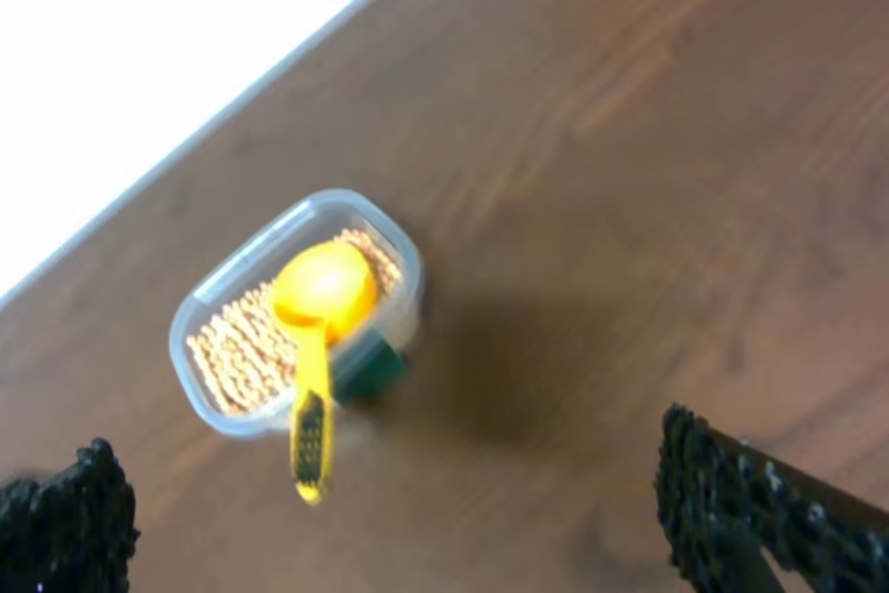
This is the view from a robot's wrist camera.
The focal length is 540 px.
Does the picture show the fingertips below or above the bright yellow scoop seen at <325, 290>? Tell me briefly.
The fingertips appear below the bright yellow scoop seen at <325, 290> in the picture.
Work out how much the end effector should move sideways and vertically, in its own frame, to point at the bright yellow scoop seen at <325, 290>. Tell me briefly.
You'd move 3.3 centimetres left and 6.1 centimetres down.
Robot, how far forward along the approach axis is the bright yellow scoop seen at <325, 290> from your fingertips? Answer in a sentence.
The along-axis distance from the fingertips to the bright yellow scoop seen at <325, 290> works out to 22.2 centimetres.
